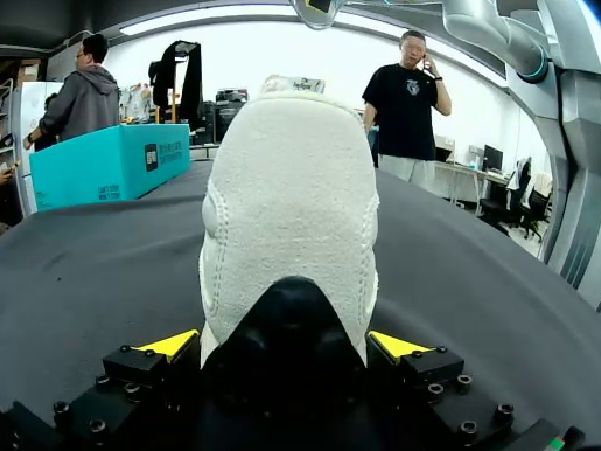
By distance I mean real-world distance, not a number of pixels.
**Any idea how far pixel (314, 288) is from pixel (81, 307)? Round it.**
Approximately 0.18 m.

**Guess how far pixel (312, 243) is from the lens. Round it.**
Approximately 0.08 m.

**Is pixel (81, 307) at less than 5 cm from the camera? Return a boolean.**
False

